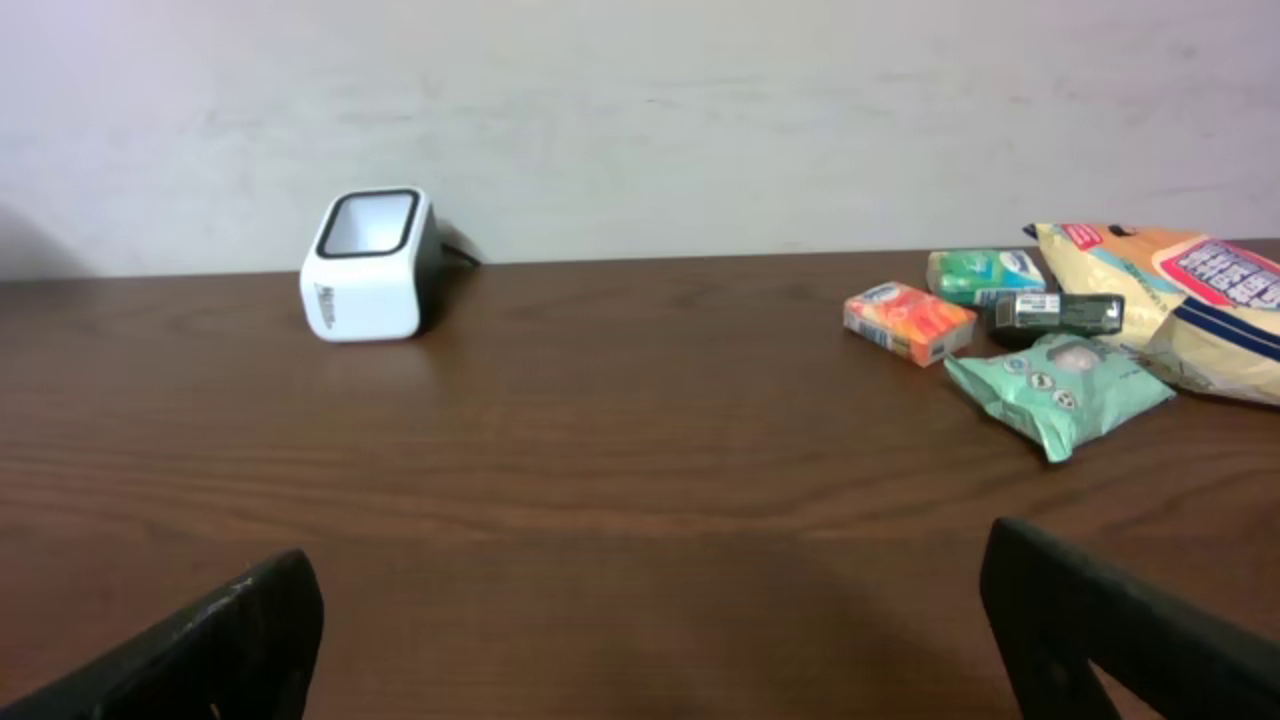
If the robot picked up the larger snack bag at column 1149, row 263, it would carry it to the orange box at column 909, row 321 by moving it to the left in the frame.
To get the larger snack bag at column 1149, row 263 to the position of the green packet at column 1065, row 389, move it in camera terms 11.1 centimeters to the left, 8.1 centimeters down and 8.0 centimeters back.
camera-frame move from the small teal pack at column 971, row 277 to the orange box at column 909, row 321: 6.5 centimeters to the left, 3.5 centimeters down and 4.6 centimeters back
